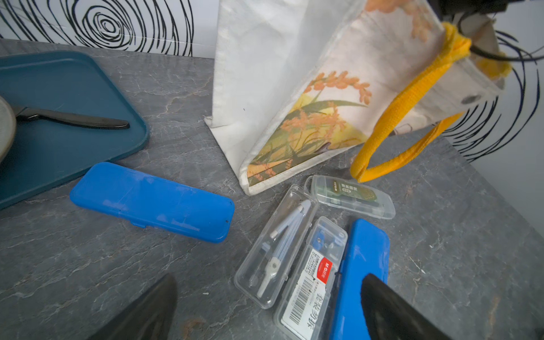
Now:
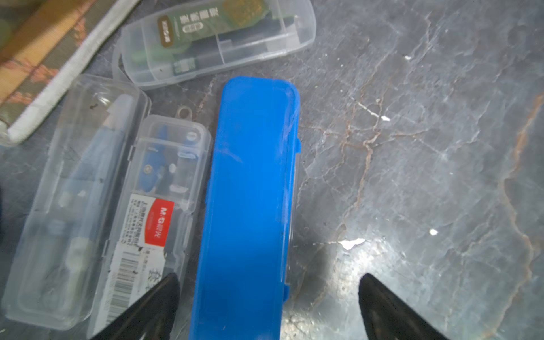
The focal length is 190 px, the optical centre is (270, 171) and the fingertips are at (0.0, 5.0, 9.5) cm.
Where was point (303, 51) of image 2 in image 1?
[384, 220]
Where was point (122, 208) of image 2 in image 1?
[306, 253]
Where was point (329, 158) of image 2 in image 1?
[396, 278]
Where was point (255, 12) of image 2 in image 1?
[371, 197]
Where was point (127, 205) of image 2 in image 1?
[309, 253]
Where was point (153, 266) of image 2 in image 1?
[319, 292]
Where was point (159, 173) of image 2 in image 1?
[325, 245]
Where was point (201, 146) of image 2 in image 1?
[345, 241]
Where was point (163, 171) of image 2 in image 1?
[327, 244]
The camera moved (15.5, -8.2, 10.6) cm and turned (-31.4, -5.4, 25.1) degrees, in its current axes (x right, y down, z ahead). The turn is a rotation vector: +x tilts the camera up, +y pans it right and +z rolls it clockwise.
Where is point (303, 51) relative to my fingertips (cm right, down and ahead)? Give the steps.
Match in image 1: (384, 220)
Lens distortion: small
Corrected for the turn = (384, 220) rotated by (31.4, 5.4, -25.1) degrees = (409, 48)
Shift in x = 409 - 303 = 106 px
Pixels from centre = 409 - 270 = 139 px
Depth = (focal length · move right - pixels from centre · move ahead) / shift = (190 · 15.5 - 139 · 10.6) / 106 = (2945 - 1473.4) / 106 = 1471.6 / 106 = 13.9 cm
Right of the camera ≈ 2.4 cm
Down from the camera ≈ -8.2 cm
From the fingertips = (right, down, depth) - fingertips = (2.4, -8.2, 13.9) - (0.0, 5.0, 9.5) = (2.4, -13.2, 4.4) cm
Is that point where the fingertips would close? no
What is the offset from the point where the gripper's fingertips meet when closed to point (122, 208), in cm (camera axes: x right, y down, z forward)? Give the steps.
Match in image 1: (306, 253)
Lens distortion: small
Corrected for the turn = (306, 253) rotated by (31.4, 5.4, -25.1) degrees = (331, 122)
Shift in x = 331 - 122 = 209 px
Pixels from centre = 331 - 270 = 61 px
Depth = (focal length · move right - pixels from centre · move ahead) / shift = (190 · 15.5 - 61 · 10.6) / 209 = (2945 - 646.6) / 209 = 2298.4 / 209 = 11.0 cm
Right of the camera ≈ -8.5 cm
Down from the camera ≈ 2.0 cm
From the fingertips = (right, down, depth) - fingertips = (-8.5, 2.0, 11.0) - (0.0, 5.0, 9.5) = (-8.5, -3.0, 1.5) cm
Is that point where the fingertips would close? no
